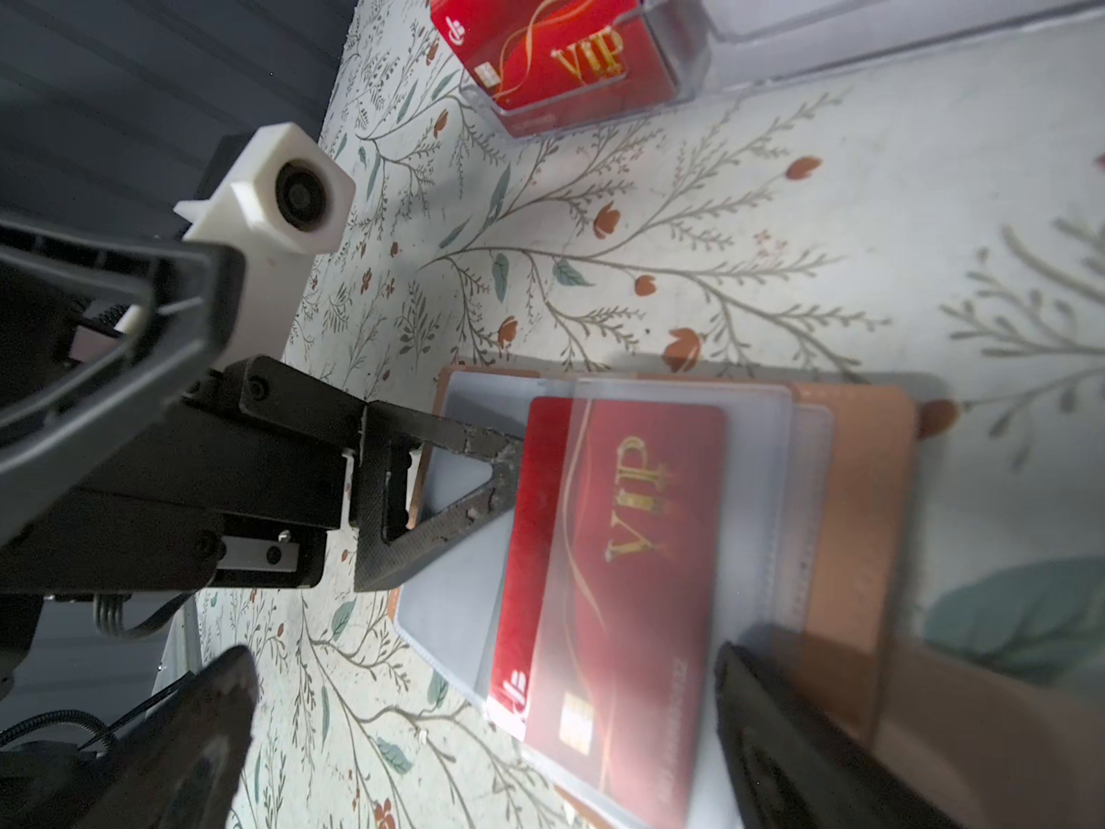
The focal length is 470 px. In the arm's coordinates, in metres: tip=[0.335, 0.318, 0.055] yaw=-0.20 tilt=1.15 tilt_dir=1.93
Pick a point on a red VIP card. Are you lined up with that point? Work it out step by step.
Red VIP card: at (631, 571)
Going straight down, the gripper lands at: (586, 665)
Gap right in the picture ≈ 0.016 m
Gap up in the picture ≈ 0.018 m
Picture right, in the arm's axes = (cos(yaw), sin(yaw)) = (cos(-0.20), sin(-0.20)) = (0.980, -0.199)
Picture up, in the arm's axes = (-sin(yaw), cos(yaw)) = (0.199, 0.980)
Move = gap right × picture right + gap up × picture up = 0.016 × (0.980, -0.199) + 0.018 × (0.199, 0.980) = (0.019, 0.014) m
Target = tip + move = (0.335, 0.318) + (0.019, 0.014) = (0.354, 0.332) m
Distance to move = √(0.019² + 0.014²) = 0.024 m
Lined up (within 0.02 m)? 0.024 ≥ 0.02, so no
